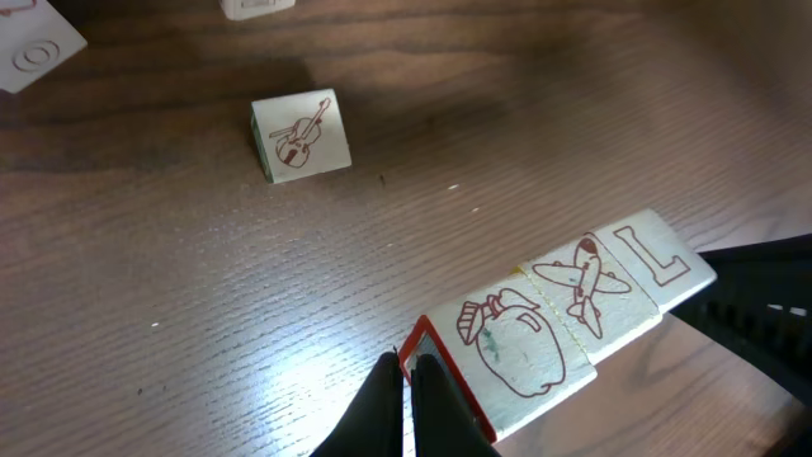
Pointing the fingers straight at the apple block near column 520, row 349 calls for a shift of 2.6cm to the right and 0.8cm up.
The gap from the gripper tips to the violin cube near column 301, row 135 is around 9.6cm.
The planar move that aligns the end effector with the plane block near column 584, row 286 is 4.6cm to the right and 1.2cm up.
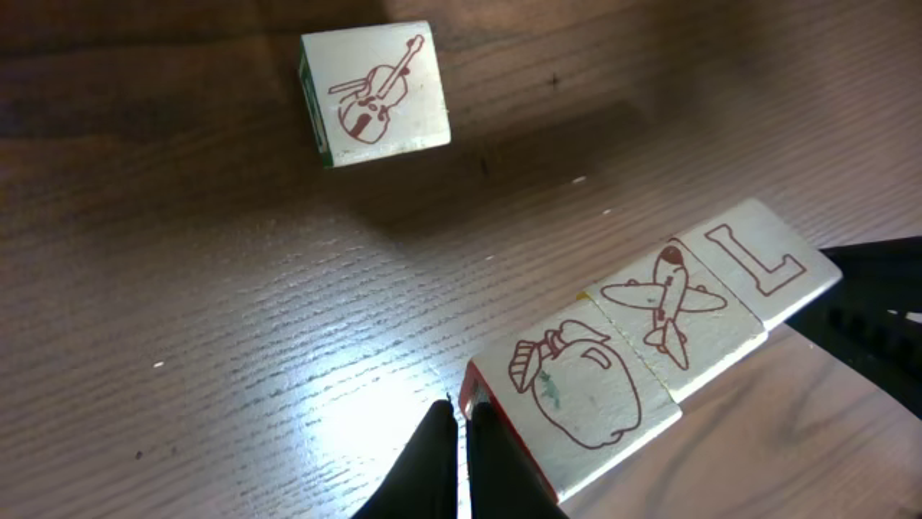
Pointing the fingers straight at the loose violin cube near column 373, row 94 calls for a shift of 2.0cm to the left and 5.9cm up.
